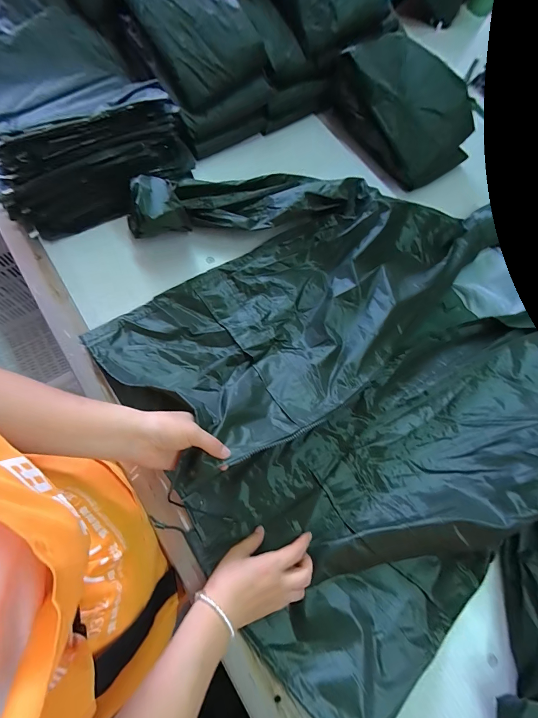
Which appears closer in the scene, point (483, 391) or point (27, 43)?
point (483, 391)

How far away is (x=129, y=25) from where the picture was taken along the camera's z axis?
585mm

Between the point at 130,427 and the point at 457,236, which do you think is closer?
the point at 130,427

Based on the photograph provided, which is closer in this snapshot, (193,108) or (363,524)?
(363,524)

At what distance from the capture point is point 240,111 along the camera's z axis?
0.629 m

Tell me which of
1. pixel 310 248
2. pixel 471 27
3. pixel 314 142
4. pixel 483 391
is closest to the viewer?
pixel 483 391

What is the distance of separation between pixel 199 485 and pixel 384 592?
0.289 m

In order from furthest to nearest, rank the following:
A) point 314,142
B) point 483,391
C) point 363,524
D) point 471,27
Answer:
1. point 471,27
2. point 314,142
3. point 483,391
4. point 363,524

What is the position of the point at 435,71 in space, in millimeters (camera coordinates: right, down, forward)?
(362, -622, 669)

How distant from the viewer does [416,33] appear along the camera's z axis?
89.9 centimetres

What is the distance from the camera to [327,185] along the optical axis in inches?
21.63

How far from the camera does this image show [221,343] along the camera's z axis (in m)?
0.510

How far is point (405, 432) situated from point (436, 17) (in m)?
1.212

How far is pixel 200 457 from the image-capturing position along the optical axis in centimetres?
36.6

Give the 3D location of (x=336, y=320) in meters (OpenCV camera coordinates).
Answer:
(0.112, -0.064, 0.507)

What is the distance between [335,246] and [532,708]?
67.3 centimetres

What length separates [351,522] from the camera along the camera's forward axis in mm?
438

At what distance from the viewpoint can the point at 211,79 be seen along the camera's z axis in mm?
588

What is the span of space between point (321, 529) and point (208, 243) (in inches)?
20.21

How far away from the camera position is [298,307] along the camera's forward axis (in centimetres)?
54.9

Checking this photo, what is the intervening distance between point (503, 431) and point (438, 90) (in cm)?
71.6

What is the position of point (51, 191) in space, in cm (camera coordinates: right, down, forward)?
(-35.5, -27.4, 50.4)

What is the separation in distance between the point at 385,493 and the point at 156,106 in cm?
73.9
